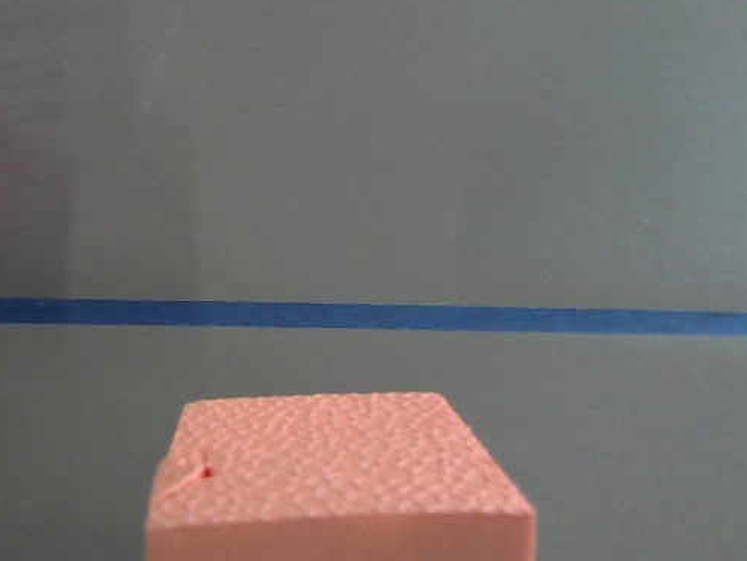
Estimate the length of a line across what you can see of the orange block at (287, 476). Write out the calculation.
Actual span ≈ 5.2 cm
Edge pixels: (156, 476), (508, 476)
Apparent span = 508 - 156 = 352 px
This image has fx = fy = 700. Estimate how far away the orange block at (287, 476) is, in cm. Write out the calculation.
Depth = focal length × actual span / apparent span = 700 × 5.2 / 352 = 10.3 cm
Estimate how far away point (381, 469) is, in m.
0.106
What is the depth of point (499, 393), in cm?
28.1
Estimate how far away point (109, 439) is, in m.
0.268
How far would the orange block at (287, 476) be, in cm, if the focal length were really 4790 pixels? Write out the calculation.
Depth = focal length × actual span / apparent span = 4790 × 5.2 / 352 = 70.8 cm
